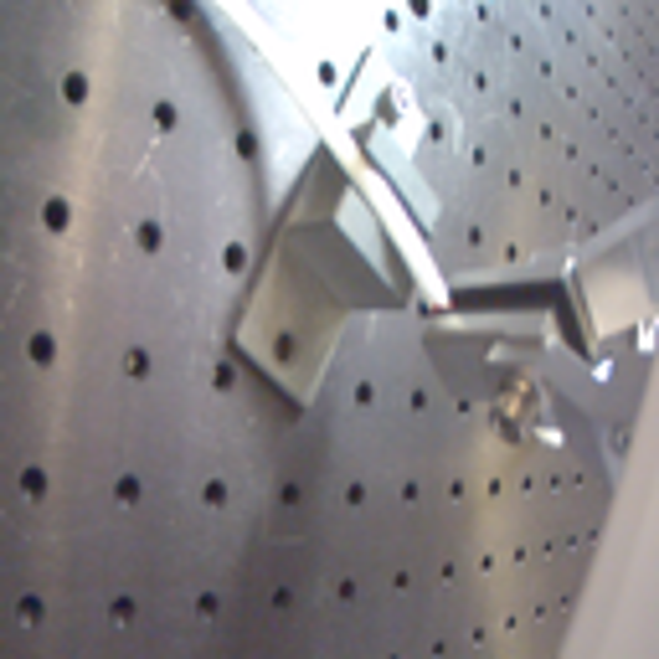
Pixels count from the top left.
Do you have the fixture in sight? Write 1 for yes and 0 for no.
1
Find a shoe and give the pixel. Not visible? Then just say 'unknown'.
unknown
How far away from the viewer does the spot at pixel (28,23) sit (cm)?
11 cm
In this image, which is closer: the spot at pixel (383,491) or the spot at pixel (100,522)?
the spot at pixel (100,522)
